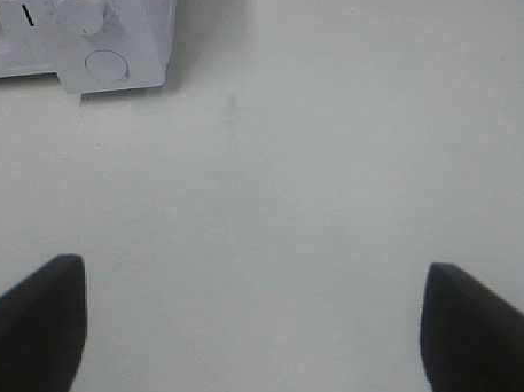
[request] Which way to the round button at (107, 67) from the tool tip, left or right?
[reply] Left.
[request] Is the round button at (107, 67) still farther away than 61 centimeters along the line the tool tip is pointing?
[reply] Nope.
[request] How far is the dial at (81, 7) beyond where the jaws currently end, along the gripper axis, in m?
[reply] 0.351 meters.
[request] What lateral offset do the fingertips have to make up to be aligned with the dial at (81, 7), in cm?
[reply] Left 12.8 centimeters.
